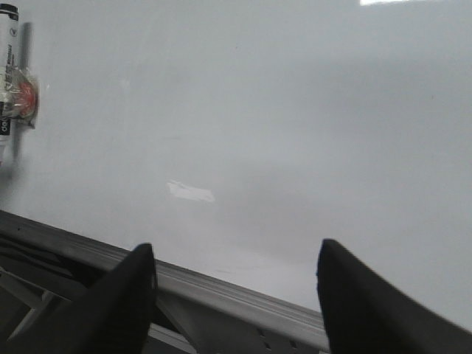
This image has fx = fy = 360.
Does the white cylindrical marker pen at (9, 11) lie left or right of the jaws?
Left!
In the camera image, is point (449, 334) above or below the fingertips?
Below.
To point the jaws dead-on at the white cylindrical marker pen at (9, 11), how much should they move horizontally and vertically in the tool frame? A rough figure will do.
0.20 m left, 0.09 m up.
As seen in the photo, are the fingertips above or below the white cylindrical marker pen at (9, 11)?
Below.
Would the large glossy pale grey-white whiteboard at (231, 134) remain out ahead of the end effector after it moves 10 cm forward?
yes
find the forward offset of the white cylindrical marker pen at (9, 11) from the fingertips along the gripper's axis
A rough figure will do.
Approx. 0.25 m.
